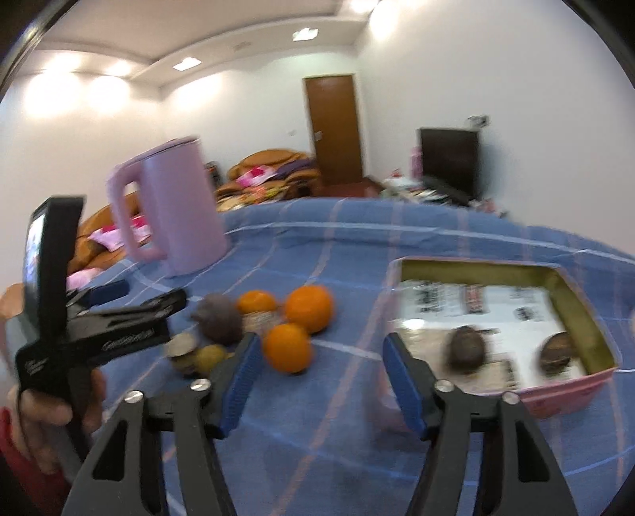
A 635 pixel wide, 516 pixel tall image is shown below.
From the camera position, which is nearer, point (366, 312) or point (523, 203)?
point (366, 312)

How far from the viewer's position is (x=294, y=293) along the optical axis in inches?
8.97

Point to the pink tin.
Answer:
(556, 401)

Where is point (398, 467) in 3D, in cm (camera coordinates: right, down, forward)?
(4.8, 12.1, 11.0)

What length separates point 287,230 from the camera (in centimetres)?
37.4

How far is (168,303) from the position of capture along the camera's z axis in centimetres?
16.8

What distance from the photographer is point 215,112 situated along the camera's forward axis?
10.904ft

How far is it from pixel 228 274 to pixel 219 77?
4688 millimetres

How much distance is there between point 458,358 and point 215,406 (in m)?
0.16

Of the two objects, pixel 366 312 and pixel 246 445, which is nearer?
pixel 246 445

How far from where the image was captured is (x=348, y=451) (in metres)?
0.12

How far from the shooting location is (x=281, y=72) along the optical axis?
10.245 ft

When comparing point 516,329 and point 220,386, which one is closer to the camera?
point 220,386

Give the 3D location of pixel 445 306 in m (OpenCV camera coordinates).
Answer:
(0.127, 0.033, 0.223)

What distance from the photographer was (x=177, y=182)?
0.997 feet

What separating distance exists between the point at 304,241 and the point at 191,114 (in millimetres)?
4668

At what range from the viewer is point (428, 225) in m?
0.28

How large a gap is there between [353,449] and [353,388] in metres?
0.05
